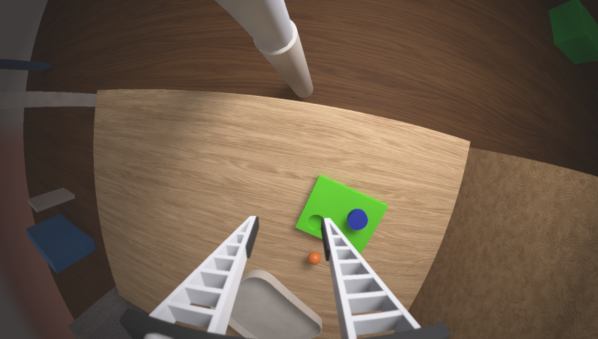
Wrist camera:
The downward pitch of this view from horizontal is 78 deg.
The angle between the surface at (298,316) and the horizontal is 0 deg.
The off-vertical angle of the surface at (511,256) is 0 deg.
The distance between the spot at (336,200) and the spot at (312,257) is 135 millimetres.
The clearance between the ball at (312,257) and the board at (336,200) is 38 millimetres.
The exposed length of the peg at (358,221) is 17 millimetres.
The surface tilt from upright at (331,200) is 90 deg.
